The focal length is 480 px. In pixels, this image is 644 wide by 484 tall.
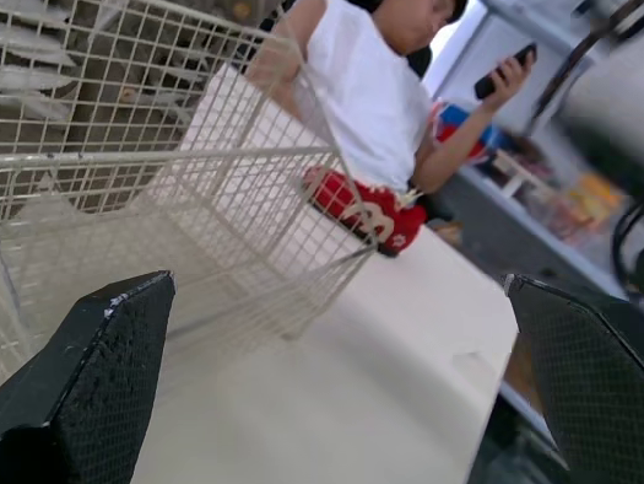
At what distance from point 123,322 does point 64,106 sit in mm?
229

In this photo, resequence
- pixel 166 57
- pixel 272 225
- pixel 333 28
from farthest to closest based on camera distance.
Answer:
pixel 333 28
pixel 272 225
pixel 166 57

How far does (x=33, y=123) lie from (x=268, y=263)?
0.231 metres

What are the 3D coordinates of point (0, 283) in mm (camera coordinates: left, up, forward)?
(103, -13, 148)

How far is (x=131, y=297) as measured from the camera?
77 millimetres

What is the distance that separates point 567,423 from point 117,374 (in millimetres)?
73

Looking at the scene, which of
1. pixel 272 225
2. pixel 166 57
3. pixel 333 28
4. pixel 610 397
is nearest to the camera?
pixel 610 397

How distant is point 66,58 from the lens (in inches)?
9.26

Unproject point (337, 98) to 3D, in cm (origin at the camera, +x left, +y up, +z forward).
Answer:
(-3.5, 31.9, 108.4)

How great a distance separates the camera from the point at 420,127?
125.1 cm

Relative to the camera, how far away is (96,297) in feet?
0.248

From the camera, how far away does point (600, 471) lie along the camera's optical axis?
72mm

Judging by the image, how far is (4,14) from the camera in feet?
0.660

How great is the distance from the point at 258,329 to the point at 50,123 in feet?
0.677

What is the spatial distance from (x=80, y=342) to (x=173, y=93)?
0.905 feet

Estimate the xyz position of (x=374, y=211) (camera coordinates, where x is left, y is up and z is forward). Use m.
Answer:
(-0.065, 0.038, 0.606)

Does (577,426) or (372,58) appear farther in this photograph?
(372,58)

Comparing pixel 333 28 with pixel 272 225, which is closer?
pixel 272 225

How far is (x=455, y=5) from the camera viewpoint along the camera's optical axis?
1286mm

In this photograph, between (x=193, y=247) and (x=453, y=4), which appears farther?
(x=453, y=4)

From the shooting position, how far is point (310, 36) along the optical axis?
1.093 m

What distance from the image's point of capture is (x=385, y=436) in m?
0.371

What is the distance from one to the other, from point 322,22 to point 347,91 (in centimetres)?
17.0
